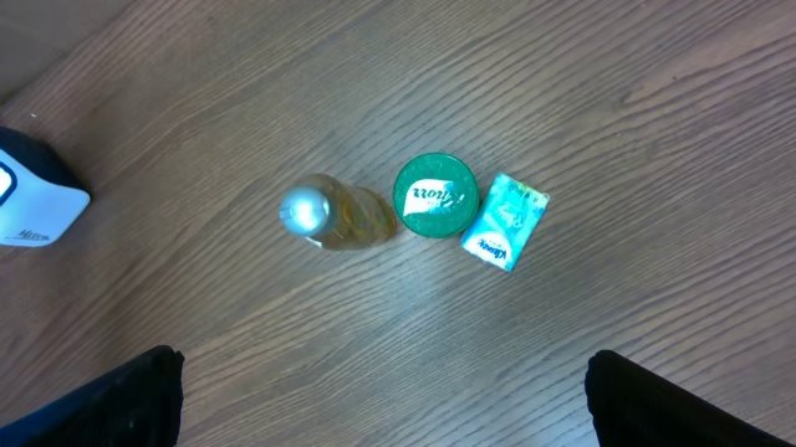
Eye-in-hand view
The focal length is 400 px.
What's the straight-line gap from fingertip to the green-lidded jar?
Answer: Approx. 21.5 centimeters.
What's the straight-line gap from fingertip to the teal wipes packet?
Answer: Approx. 27.3 centimeters.
